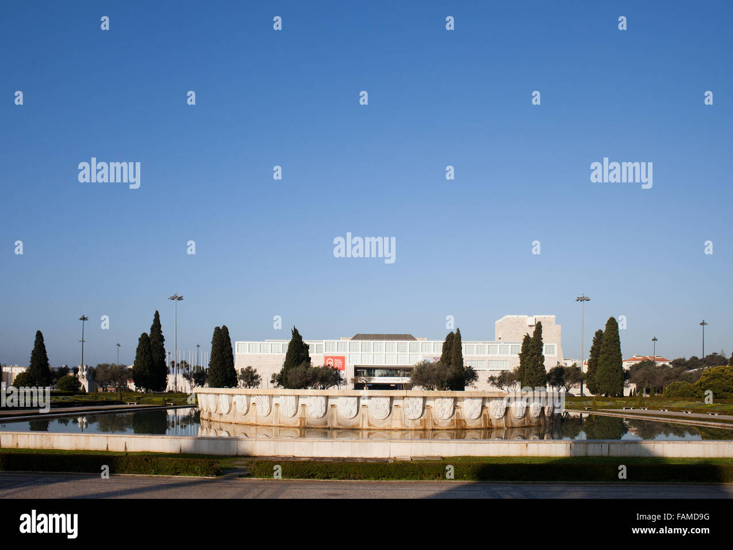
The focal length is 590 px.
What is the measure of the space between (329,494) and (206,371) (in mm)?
67110

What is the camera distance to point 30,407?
42975 millimetres

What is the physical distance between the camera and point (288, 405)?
101 ft

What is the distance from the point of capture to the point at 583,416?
44.2m

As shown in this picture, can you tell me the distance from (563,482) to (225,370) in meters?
54.5

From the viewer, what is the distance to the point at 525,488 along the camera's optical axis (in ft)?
50.4

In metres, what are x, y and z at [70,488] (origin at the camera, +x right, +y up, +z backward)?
(-7.42, -5.34, -14.77)

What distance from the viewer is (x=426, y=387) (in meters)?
68.0

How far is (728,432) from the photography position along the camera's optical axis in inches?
1205

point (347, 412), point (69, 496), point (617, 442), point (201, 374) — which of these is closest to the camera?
point (69, 496)

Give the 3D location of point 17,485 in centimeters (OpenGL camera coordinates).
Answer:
(-901, -543, -1521)

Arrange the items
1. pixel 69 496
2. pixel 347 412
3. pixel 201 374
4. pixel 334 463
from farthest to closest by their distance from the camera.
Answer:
pixel 201 374 > pixel 347 412 > pixel 334 463 > pixel 69 496

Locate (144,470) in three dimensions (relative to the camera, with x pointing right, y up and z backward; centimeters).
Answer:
(-625, -552, -1660)

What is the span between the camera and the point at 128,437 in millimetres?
20782

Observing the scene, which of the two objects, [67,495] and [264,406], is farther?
[264,406]

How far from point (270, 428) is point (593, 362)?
5770 centimetres

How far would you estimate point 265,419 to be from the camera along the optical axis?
104 feet

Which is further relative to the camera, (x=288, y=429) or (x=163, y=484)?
(x=288, y=429)

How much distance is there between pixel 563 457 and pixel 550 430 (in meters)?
13.8

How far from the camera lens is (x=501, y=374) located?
7993 centimetres

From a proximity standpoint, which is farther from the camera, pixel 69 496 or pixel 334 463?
pixel 334 463

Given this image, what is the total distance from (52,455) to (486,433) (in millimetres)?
19460
